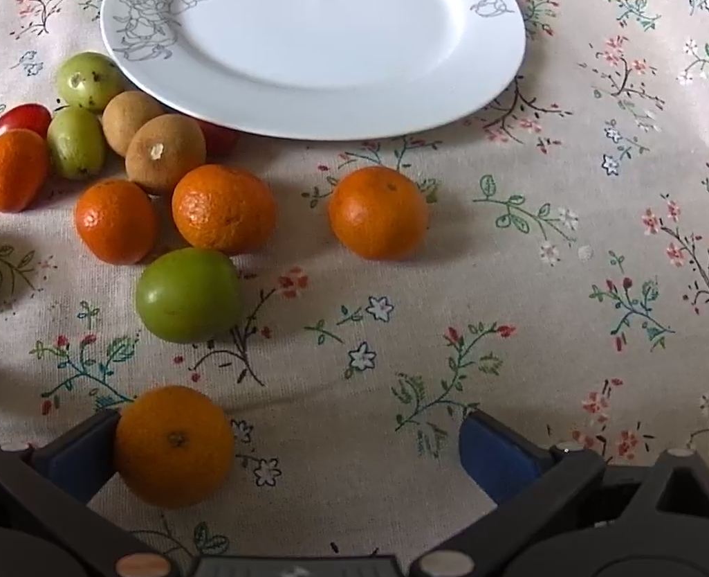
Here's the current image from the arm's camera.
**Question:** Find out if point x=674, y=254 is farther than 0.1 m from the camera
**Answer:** Yes.

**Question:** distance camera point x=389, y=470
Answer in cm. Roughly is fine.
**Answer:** I'd say 15 cm.

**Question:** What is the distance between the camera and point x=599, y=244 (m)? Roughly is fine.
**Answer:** 0.20 m or so.

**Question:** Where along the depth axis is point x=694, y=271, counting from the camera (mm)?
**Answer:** 199 mm or so.

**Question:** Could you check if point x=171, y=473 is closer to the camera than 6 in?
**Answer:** Yes.

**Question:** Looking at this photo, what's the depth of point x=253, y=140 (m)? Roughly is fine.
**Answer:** Looks like 0.19 m.

